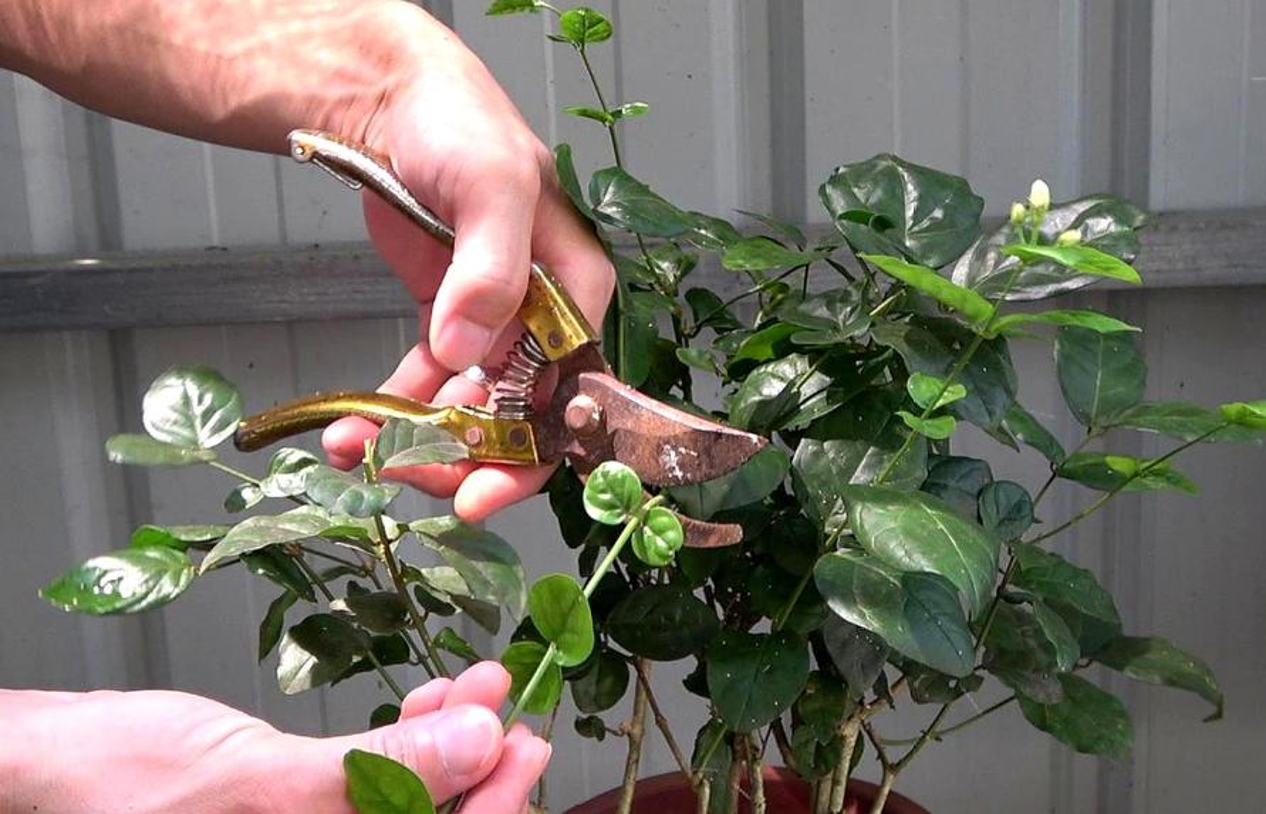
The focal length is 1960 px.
Operator: How long would the gold metal handle of shears located at x=387, y=183 be if I held it up to a ruler, in cm?
Robot: Around 12.4 cm.
Operator: What does the green leaf located at x=1049, y=274 measure lengthwise, in cm?
Robot: Around 6.3 cm.
Operator: Actual length of the pruning shears located at x=512, y=407, please. (Unit: cm)
Robot: Around 19.9 cm.
Operator: Guess how far the pruning shears located at x=512, y=407 is from the lens. (Unit: cm)
Robot: Around 67.8 cm.
Operator: Quick check: the pruning shears located at x=512, y=407 wider than 11 cm? (Y/N)
Robot: N.
Operator: Let me know the depth of the gold metal handle of shears located at x=387, y=183. (Unit: cm)
Robot: Around 67.6 cm.
